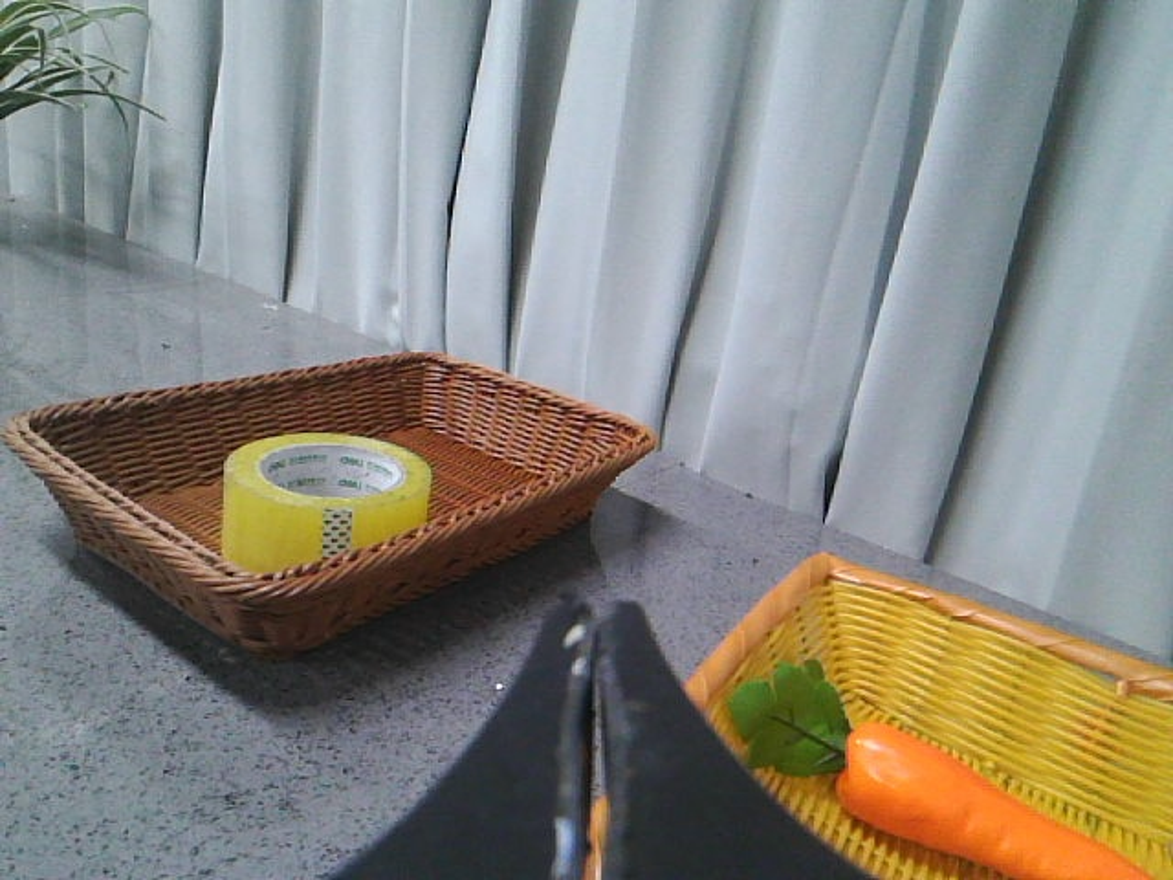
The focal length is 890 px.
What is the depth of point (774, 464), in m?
0.712
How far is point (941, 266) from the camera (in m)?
0.612
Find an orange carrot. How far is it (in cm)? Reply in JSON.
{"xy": [909, 789], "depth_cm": 36.3}
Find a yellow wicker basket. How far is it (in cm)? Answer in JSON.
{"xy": [1065, 719], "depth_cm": 42.6}
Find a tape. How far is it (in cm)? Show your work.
Position in the image: (303, 517)
Endpoints: (224, 502), (427, 502)
Span in the image = 427 - 224 = 203 px
True span ≈ 10.3 cm
Distance = focal length * true span / span in the image = 890 * 10.3 / 203 = 45.2 cm
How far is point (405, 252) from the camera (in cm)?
92.0
